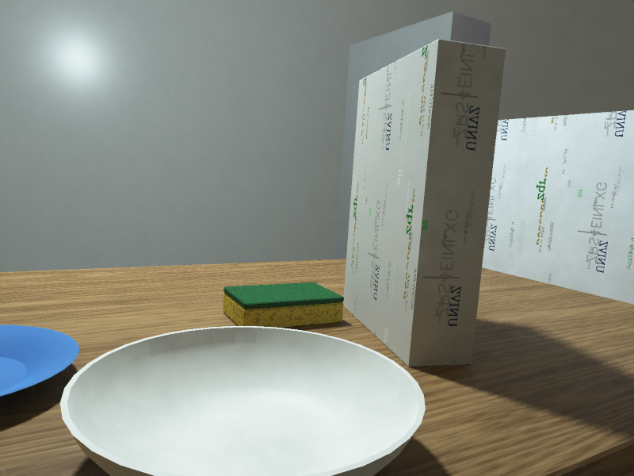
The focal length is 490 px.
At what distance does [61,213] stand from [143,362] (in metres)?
2.569

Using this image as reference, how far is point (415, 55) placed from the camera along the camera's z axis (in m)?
0.430

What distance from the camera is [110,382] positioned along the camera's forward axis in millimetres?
289

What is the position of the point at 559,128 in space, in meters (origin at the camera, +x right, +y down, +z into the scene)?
(0.406, -0.184, 0.827)

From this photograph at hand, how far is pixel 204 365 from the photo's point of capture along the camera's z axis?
344mm

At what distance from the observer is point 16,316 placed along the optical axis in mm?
489

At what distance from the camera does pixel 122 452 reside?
0.249 meters

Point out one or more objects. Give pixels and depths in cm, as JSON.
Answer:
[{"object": "bowl", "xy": [242, 405], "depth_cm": 32.6}, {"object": "box", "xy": [423, 199], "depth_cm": 40.7}, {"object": "sponge", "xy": [282, 305], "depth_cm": 50.2}]

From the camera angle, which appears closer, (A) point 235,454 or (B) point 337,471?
(B) point 337,471

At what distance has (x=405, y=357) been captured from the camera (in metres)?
0.431

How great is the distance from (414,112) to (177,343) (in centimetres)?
27.2

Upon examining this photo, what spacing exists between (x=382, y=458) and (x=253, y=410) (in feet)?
0.441

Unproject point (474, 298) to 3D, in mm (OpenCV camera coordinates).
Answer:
(138, 53, 431)

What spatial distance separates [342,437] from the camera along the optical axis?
0.291 m

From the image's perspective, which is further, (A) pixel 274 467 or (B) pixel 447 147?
(B) pixel 447 147

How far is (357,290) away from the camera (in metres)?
0.559

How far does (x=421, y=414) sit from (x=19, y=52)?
9.169 ft

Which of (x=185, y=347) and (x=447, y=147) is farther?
(x=447, y=147)
